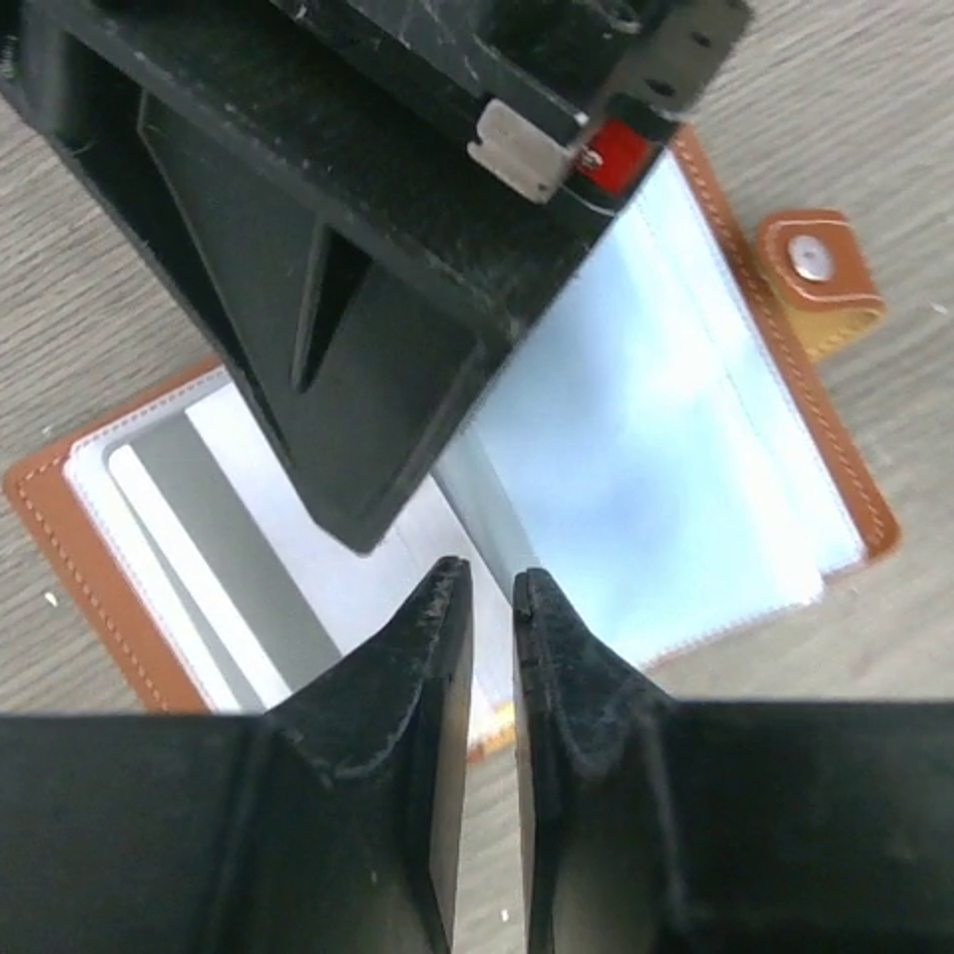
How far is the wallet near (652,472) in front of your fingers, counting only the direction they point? 3.1cm
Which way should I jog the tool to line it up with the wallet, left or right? right
